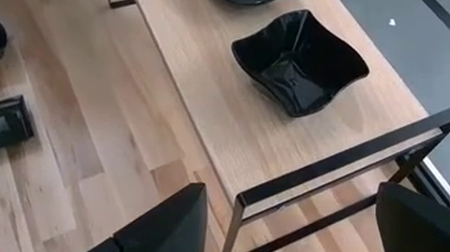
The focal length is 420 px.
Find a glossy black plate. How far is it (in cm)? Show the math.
Position in the image: (298, 60)
Opposite edges: (266, 25), (333, 96)
Span in the image = √((333 - 266)² + (96 - 25)²) = 98 px
Real span ≈ 8.4 cm
Depth = focal length · real span / span in the image = 420 · 8.4 / 98 = 36.0 cm
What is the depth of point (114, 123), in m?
0.496
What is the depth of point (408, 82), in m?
1.733
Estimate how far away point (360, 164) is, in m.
0.318
